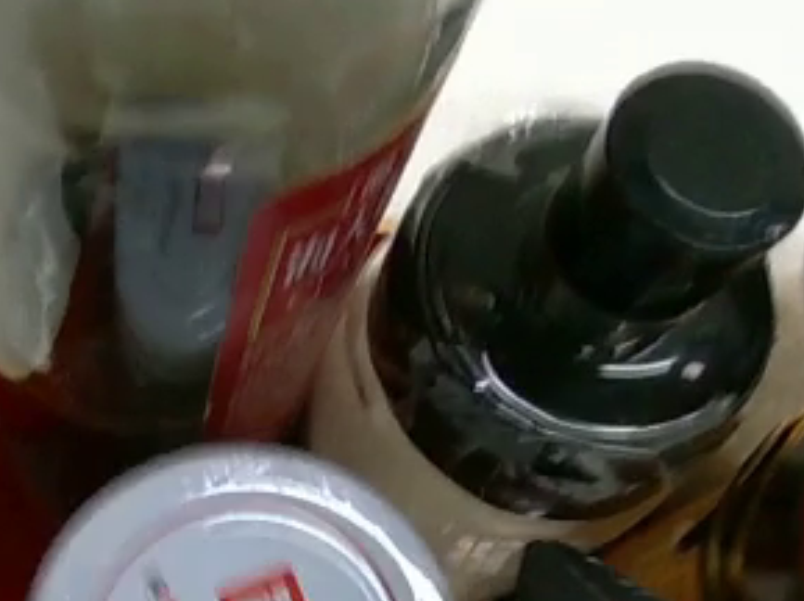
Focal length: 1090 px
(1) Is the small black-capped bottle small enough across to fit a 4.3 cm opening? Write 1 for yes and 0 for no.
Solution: 0
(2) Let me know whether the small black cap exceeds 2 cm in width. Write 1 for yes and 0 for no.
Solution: 1
